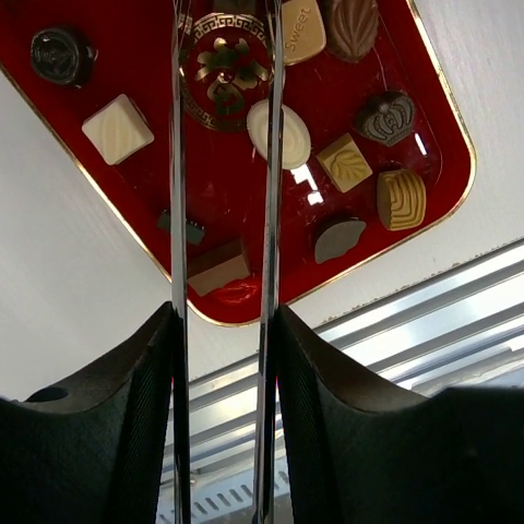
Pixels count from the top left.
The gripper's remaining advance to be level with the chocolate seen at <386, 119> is 3.9 inches.
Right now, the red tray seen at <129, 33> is 5.7 inches from the gripper tips.
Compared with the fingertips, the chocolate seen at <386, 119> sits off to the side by 3.0 inches to the right.
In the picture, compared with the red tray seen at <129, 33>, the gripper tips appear lower.
